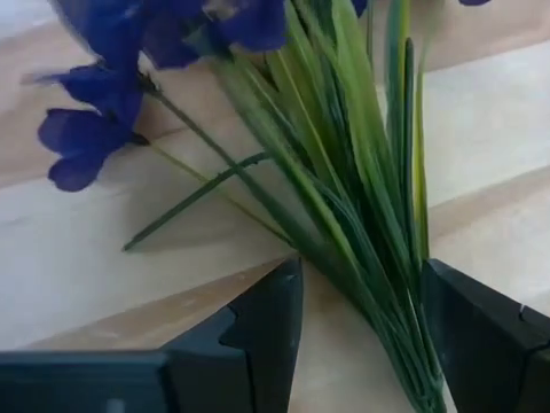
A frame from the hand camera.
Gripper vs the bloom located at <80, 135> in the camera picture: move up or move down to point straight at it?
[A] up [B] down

[A]

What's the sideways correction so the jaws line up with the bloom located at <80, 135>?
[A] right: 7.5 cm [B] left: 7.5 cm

[B]

